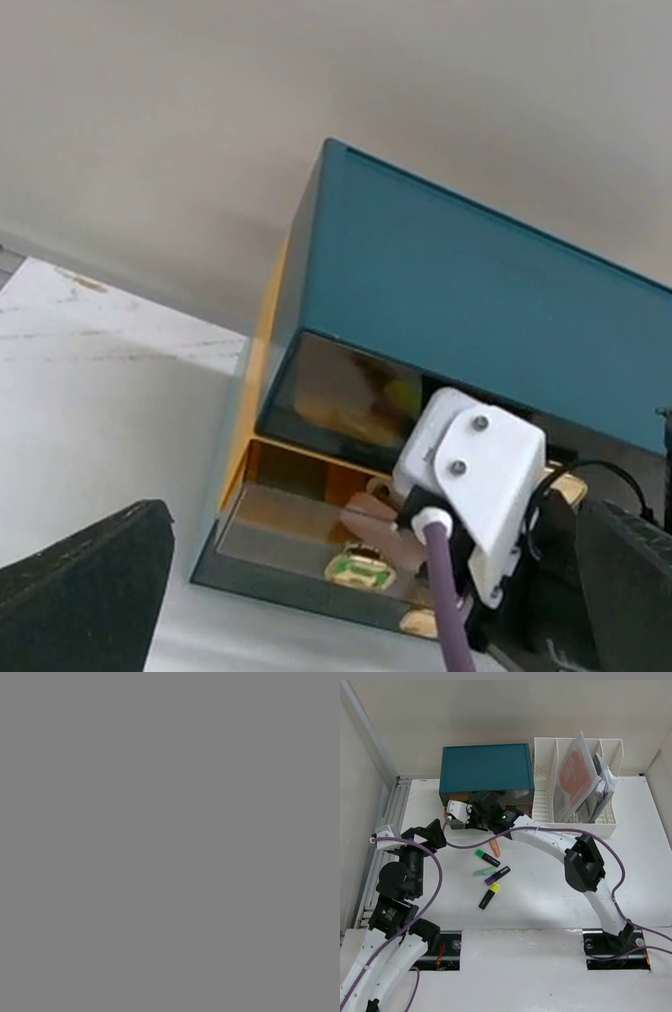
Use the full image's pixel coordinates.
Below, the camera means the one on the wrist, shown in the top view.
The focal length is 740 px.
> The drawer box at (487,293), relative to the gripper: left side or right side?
right
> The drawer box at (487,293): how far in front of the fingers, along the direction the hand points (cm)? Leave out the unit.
27.4
